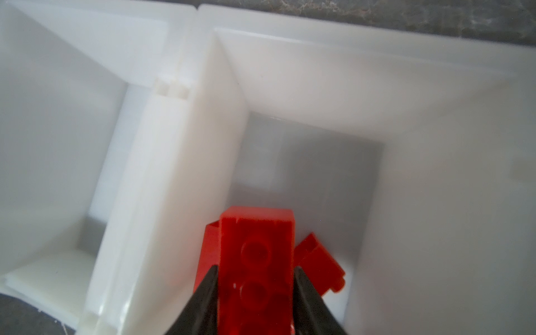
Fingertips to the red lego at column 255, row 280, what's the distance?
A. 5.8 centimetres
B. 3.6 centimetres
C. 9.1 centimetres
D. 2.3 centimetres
D.
